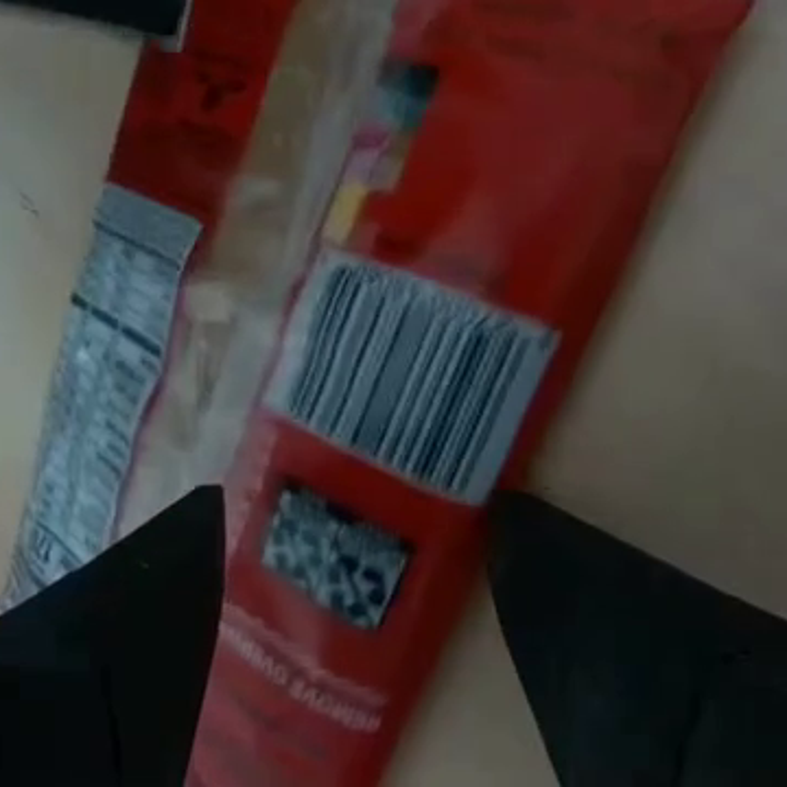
Prompt: Find the gripper displacement, left-right and up-down in the camera view, that aligns it with the barcode at <409, 374>.
[A] right 6 mm and up 22 mm
[B] right 6 mm and down 22 mm
Response: A

Prompt: How far left/right must the TCP travel to sit in line with the red bag at <514, 141> in millimetres? Roughly is fine.
Response: Right 20 mm.

Prompt: In the wrist camera's image, what's the vertical gap between the red bag at <514, 141> and the gripper's pointing direction?
[A] up 56 mm
[B] down 56 mm
Response: A

